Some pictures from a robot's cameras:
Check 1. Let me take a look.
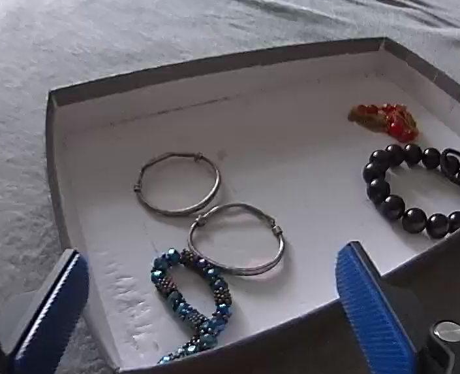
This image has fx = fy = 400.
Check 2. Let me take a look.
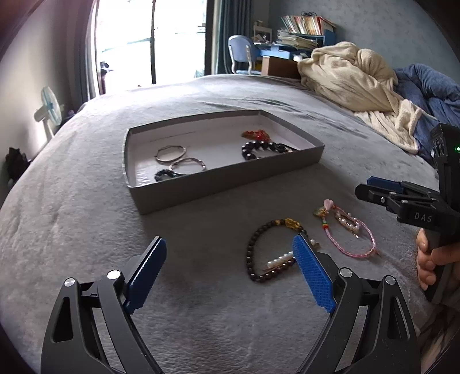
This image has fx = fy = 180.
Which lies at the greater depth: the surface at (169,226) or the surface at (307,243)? surface at (169,226)
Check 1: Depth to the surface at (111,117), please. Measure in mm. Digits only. 261
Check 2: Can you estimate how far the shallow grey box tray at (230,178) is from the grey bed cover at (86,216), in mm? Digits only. 179
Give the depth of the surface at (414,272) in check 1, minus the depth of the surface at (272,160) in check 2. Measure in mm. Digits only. -36
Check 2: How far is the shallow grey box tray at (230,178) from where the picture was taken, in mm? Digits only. 196
